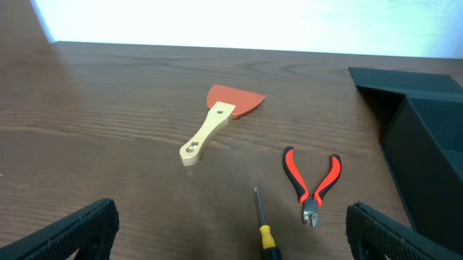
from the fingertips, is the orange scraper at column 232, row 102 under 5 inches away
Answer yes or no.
No.
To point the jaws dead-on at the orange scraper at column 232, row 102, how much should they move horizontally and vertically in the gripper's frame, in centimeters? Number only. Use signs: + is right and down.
-0.1, 5.6
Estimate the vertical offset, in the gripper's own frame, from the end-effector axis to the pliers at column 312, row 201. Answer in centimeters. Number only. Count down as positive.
10.8
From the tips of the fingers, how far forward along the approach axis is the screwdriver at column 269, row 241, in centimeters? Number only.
8.0
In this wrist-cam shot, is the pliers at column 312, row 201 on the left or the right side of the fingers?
right
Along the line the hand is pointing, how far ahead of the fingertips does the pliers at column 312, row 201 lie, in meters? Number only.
0.123
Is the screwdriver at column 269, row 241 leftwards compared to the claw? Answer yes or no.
No.
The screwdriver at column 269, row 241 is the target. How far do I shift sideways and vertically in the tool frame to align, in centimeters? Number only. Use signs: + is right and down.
3.5, 11.8
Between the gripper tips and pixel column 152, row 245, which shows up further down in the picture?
Pixel column 152, row 245.
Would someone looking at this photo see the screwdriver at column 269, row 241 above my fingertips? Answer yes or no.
No.
